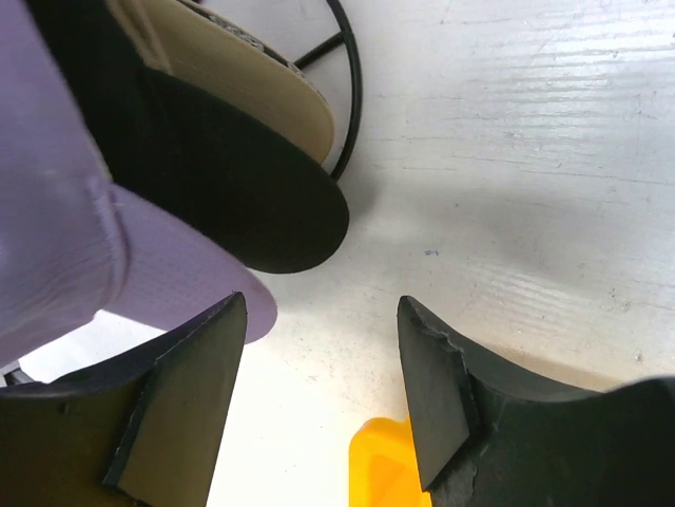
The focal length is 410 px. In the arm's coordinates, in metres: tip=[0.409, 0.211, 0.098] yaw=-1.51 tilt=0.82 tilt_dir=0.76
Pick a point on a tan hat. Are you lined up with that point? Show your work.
Tan hat: at (181, 39)
Spot straight below the gripper: (414, 255)
Offset right in the picture ≈ -0.020 m
Offset up in the picture ≈ 0.083 m
Picture right, in the arm's axes = (cos(yaw), sin(yaw)) = (cos(-1.51), sin(-1.51)) = (0.061, -0.998)
Picture up, in the arm's axes = (-sin(yaw), cos(yaw)) = (0.998, 0.061)
Move = offset right × picture right + offset up × picture up = -0.020 × (0.061, -0.998) + 0.083 × (0.998, 0.061) = (0.082, 0.025) m
Target = tip + move = (0.409, 0.211) + (0.082, 0.025) = (0.491, 0.236) m
Length of the move = √(0.082² + 0.025²) = 0.086 m
Lined up (within 0.02 m)? 0.086 ≥ 0.02, so no
